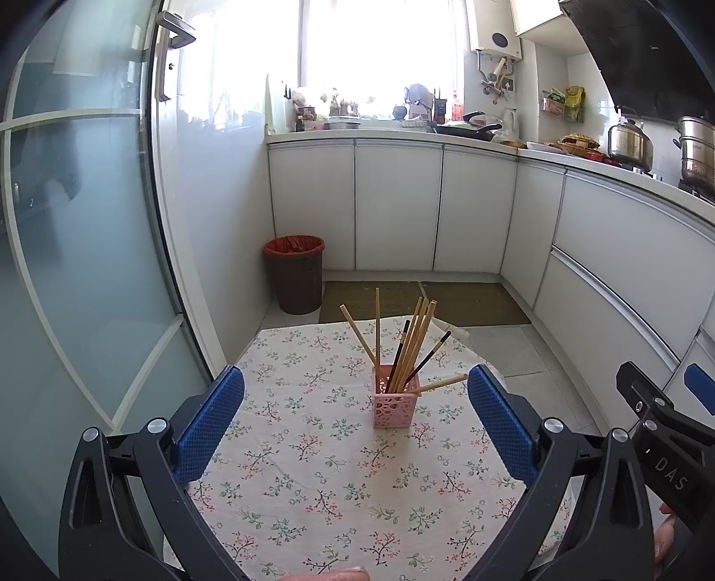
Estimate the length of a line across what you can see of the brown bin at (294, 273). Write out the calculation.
Real size ≈ 37.3 cm
Edges: (293, 235), (293, 314)
Size in the image = 314 - 235 = 79 px
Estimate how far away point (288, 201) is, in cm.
123.7
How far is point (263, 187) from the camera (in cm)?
111.8
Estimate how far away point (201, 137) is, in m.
0.578
